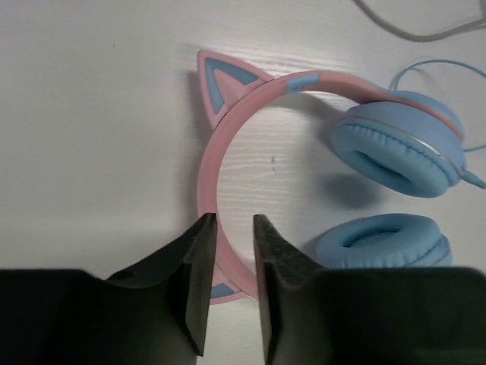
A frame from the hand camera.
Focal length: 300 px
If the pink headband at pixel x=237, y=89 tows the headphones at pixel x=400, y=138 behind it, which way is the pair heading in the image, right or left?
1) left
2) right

1) left

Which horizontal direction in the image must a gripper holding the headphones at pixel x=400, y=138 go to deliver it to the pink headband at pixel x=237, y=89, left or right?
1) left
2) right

1) left

